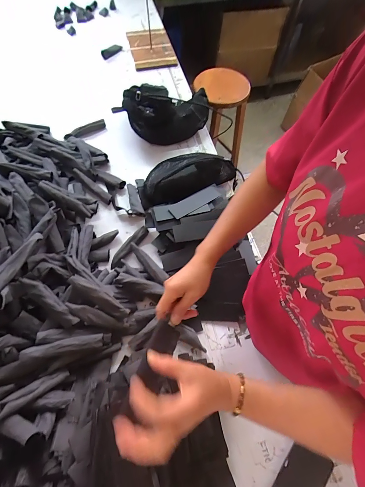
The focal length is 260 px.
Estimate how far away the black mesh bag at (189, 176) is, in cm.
78.8
